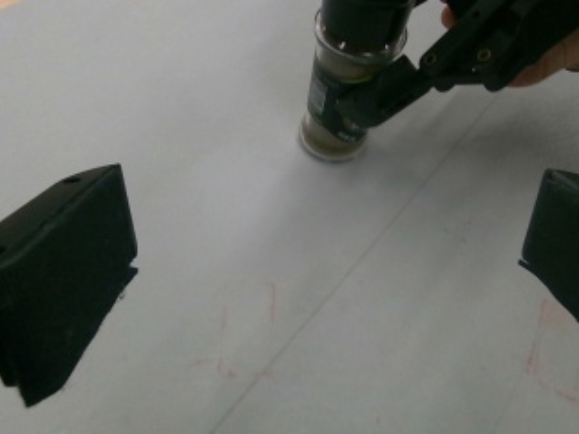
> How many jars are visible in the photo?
One jar
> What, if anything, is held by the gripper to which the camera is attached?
The camera's own gripper is not holding anything.
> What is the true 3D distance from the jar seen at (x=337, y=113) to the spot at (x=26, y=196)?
16.6 centimetres.
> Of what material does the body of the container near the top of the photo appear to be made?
Clear glass or plastic
